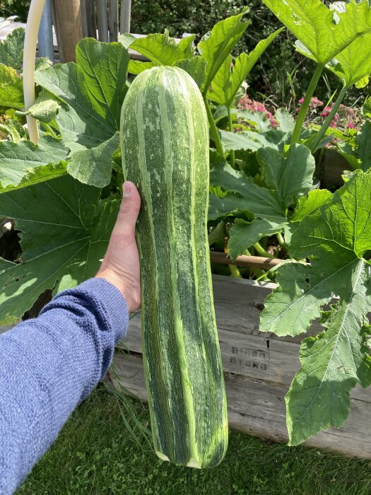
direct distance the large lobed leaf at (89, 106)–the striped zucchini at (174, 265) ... 30.9 centimetres
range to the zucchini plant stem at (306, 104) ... 107.6 centimetres
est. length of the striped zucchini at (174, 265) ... 49.1 centimetres
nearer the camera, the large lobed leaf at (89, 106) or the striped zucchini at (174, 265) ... the striped zucchini
